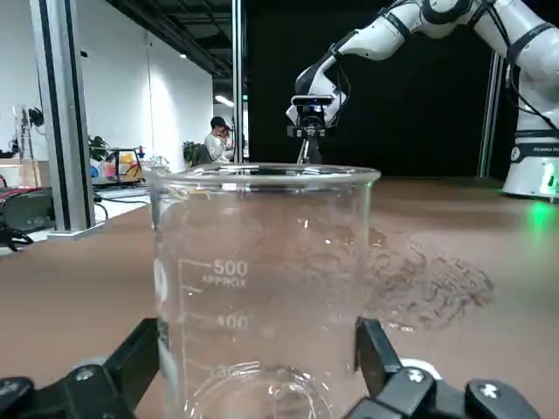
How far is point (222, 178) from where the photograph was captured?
10.8cm

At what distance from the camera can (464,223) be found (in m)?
0.605

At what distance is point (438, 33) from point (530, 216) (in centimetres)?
51.0

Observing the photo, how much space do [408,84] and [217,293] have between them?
1677mm

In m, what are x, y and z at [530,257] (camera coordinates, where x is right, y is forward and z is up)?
(0.316, 0.425, -0.054)

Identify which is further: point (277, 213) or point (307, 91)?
point (307, 91)

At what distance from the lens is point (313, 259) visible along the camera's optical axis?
121 mm

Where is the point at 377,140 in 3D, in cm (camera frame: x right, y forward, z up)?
(46.0, 160.9, 35.3)

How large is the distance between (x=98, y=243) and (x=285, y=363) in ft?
1.434

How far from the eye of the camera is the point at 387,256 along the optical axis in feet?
1.402

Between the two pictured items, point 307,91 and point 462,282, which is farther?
point 307,91

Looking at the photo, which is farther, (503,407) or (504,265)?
(504,265)

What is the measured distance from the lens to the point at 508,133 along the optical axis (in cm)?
147.2

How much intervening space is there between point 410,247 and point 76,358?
1.316 ft

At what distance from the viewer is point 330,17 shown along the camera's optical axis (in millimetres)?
1525

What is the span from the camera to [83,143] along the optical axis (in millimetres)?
498

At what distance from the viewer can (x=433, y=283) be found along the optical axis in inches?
13.53
